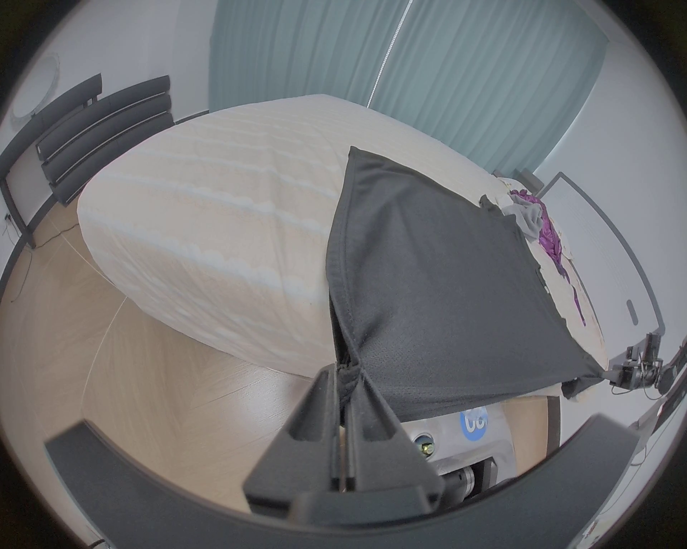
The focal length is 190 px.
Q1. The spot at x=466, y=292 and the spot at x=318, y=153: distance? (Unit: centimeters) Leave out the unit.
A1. 33.6

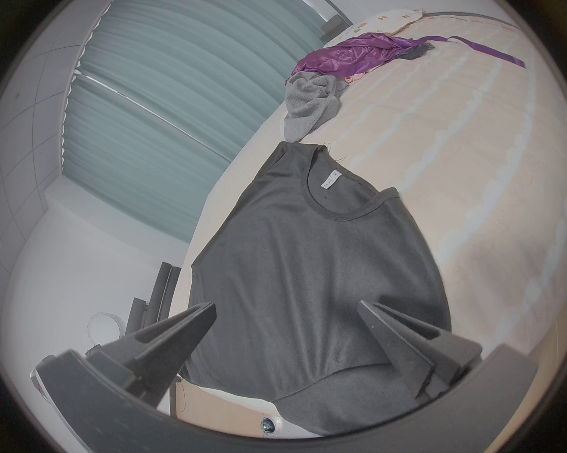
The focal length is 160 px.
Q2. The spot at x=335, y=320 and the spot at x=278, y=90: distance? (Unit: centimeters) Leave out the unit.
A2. 169.0

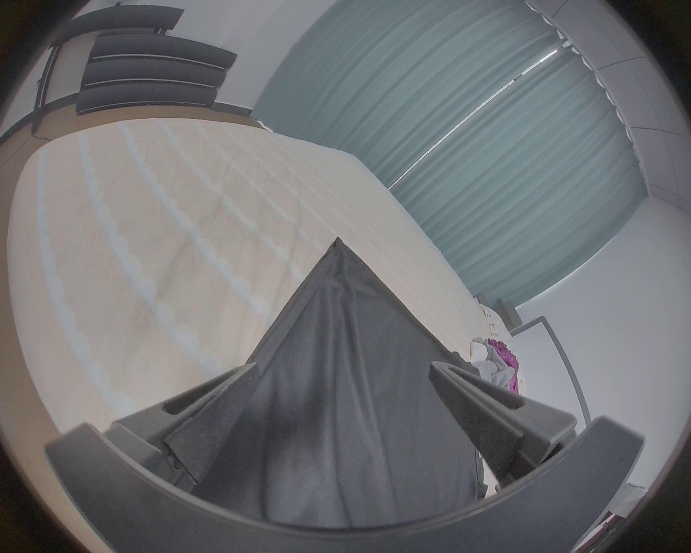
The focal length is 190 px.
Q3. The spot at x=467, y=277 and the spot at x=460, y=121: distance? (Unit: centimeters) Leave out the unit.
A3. 132.0

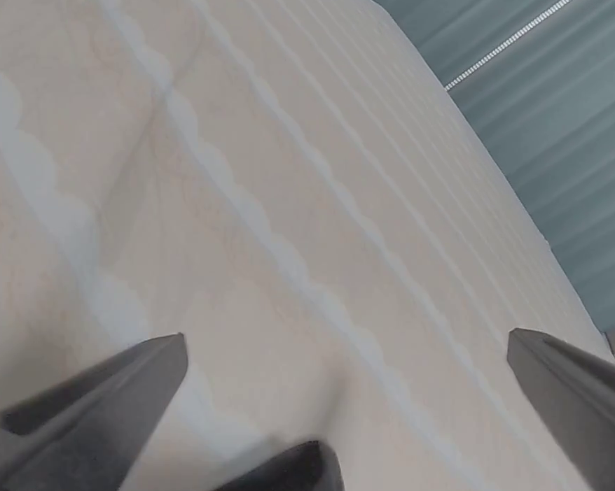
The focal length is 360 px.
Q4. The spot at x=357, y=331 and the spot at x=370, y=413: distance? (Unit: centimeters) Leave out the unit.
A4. 4.0

